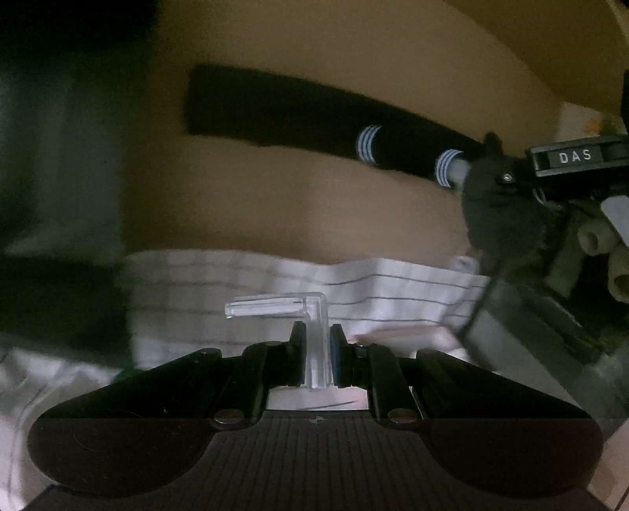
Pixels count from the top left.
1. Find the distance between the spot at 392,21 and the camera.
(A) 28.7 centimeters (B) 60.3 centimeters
A
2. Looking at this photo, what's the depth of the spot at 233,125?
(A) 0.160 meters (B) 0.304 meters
B
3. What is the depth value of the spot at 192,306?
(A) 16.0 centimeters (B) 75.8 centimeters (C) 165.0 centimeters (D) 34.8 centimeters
D
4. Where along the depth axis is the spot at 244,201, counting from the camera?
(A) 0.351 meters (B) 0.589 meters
A
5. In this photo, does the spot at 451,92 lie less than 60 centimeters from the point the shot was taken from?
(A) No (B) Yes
B
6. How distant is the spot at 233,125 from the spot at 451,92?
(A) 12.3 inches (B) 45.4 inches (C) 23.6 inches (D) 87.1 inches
A
